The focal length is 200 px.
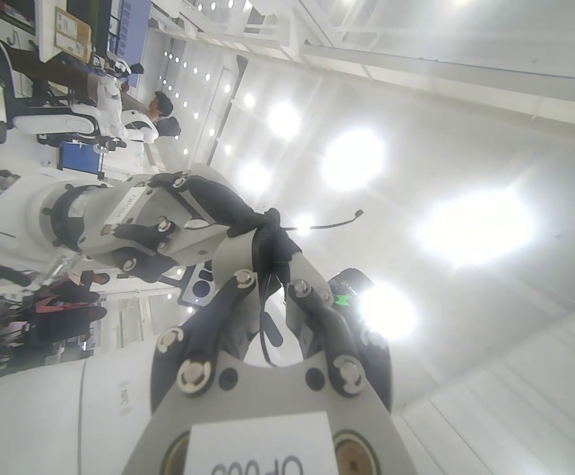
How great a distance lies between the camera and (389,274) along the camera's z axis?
147.29 inches

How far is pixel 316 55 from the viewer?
13.907 feet

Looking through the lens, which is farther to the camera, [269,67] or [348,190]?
[269,67]

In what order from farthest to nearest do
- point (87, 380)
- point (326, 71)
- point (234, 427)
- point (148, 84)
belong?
point (148, 84) → point (326, 71) → point (87, 380) → point (234, 427)

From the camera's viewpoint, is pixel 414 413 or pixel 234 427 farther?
pixel 414 413

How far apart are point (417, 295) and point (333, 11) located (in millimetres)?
5877

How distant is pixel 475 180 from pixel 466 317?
7.141 ft

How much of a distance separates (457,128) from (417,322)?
3304mm

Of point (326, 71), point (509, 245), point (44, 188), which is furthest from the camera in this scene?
point (326, 71)

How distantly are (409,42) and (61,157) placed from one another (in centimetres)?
630.4

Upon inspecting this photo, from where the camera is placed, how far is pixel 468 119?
124.35 inches

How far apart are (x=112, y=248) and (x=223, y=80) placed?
7.322 m

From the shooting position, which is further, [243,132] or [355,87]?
[243,132]

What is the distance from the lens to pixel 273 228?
11.7cm

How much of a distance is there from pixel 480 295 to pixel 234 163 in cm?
586.6

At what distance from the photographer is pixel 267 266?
110mm

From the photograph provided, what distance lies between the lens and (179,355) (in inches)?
2.62

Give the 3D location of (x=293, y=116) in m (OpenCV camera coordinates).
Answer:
(0.399, -2.801, 4.700)

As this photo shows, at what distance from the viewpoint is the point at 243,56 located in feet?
17.791

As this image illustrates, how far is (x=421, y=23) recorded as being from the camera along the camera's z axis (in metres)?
3.402

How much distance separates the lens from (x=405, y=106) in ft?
11.814

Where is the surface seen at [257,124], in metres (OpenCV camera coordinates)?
(-0.504, -2.884, 5.211)

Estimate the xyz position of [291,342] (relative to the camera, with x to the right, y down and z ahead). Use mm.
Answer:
(27, 195, 367)
